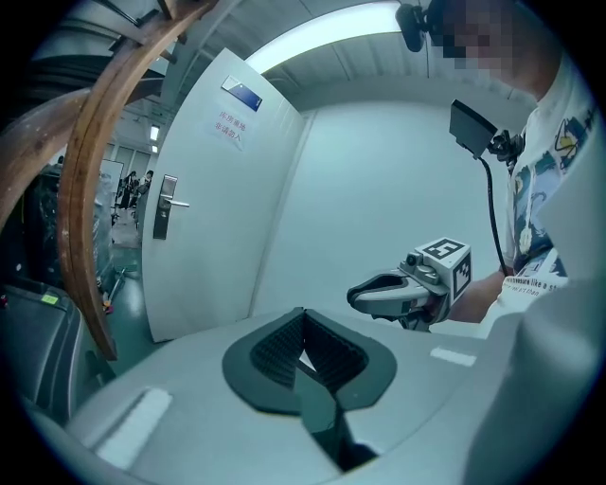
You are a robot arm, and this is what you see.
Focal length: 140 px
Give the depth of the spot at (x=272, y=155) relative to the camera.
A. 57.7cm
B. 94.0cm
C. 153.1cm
B
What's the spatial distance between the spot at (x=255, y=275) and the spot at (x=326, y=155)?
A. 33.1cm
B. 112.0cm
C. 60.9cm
B
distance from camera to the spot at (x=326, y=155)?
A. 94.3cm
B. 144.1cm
A
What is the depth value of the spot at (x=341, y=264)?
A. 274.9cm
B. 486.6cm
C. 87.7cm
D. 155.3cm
C
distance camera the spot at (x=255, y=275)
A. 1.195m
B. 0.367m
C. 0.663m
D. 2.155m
A
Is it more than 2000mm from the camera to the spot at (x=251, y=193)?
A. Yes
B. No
B
